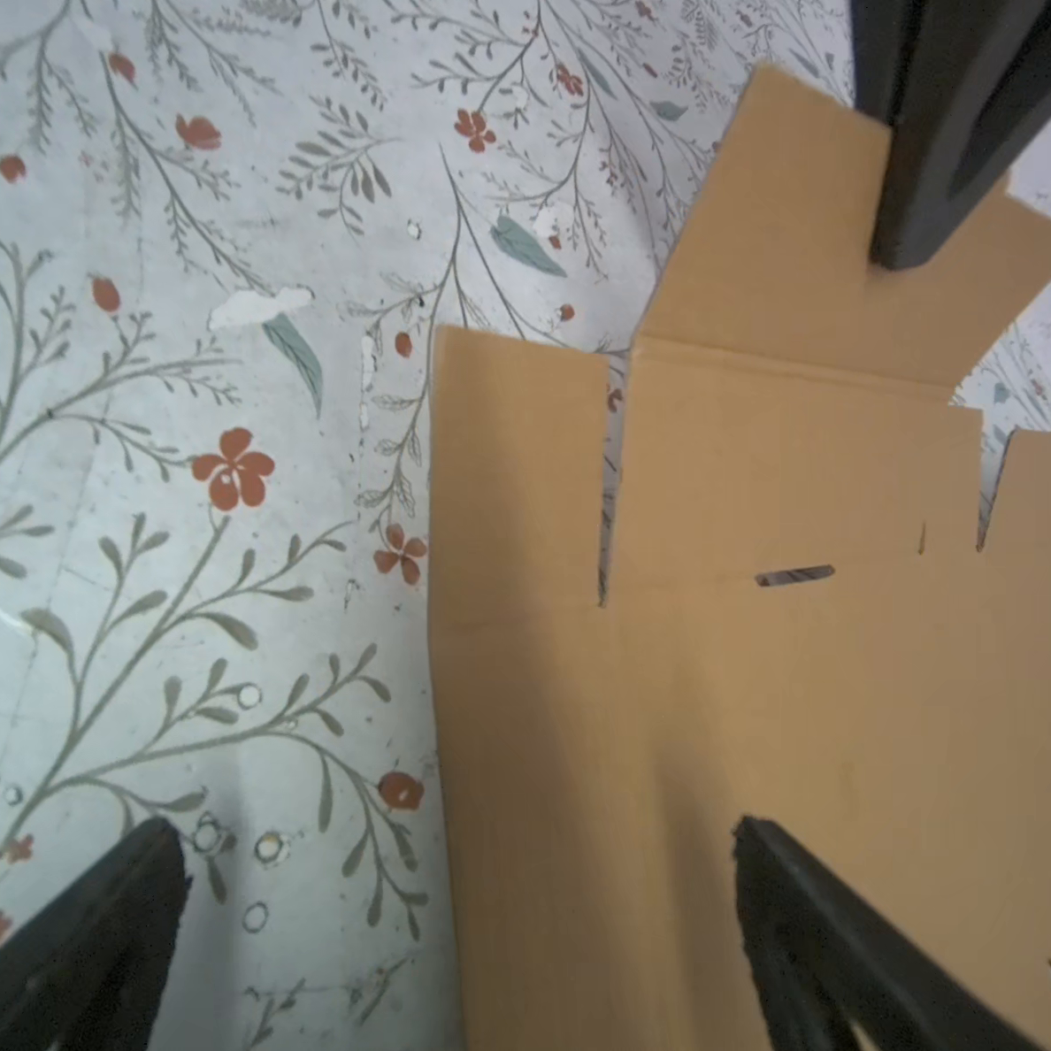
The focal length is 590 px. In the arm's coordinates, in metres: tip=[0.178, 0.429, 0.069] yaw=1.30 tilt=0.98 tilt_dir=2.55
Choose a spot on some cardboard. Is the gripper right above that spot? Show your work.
Cardboard: pixel (924, 705)
Going straight down, the gripper lands at: (374, 847)
Error right in the image ≈ 0.190 m
Error up in the image ≈ 0.040 m
Image right, in the arm's axes = (cos(yaw), sin(yaw)) = (cos(1.30), sin(1.30)) = (0.267, 0.964)
Image up, in the arm's axes = (-sin(yaw), cos(yaw)) = (-0.964, 0.267)
Move = error right * image right + error up * image up = 0.190 * (0.267, 0.964) + 0.040 * (-0.964, 0.267) = (0.012, 0.194) m
New position = tip + move = (0.178, 0.429) + (0.012, 0.194) = (0.190, 0.623) m
Distance to move = sqrt(0.012^2 + 0.194^2) = 0.194 m
Lined up (within 0.02 m)? 0.194 >= 0.02, so no
